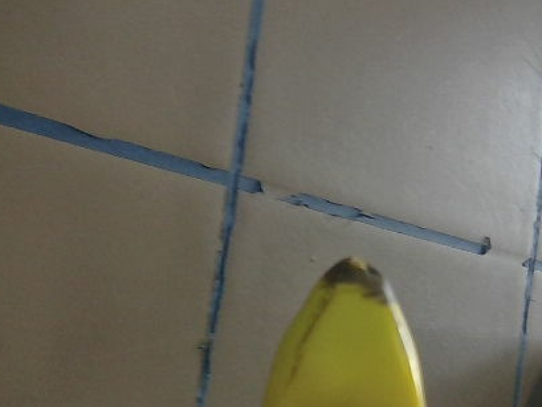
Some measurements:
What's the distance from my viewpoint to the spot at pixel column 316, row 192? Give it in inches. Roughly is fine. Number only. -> 19
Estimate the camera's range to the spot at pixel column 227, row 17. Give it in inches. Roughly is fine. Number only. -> 17
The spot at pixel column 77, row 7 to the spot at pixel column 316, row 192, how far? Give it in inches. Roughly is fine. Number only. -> 8
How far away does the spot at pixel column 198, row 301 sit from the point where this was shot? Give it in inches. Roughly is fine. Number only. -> 16
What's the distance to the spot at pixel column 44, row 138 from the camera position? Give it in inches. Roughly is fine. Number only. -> 13
